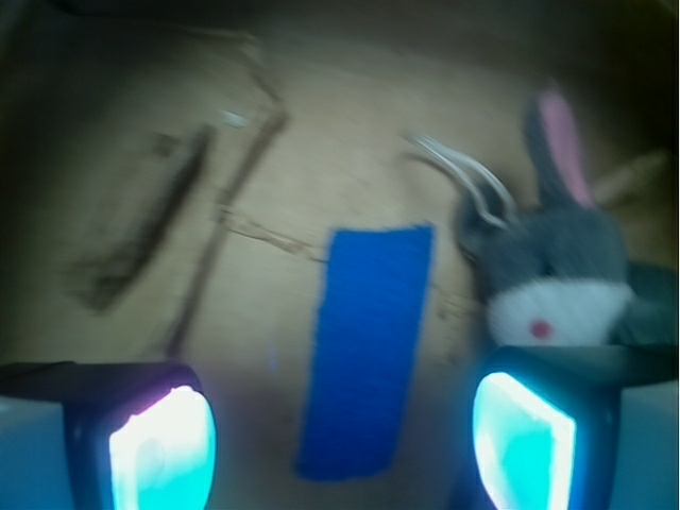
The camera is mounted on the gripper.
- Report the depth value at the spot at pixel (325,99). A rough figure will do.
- about 11 centimeters
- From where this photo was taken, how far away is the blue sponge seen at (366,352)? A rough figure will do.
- about 10 centimeters
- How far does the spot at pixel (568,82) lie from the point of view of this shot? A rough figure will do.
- about 11 centimeters
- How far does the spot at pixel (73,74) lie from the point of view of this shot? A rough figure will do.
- about 12 centimeters
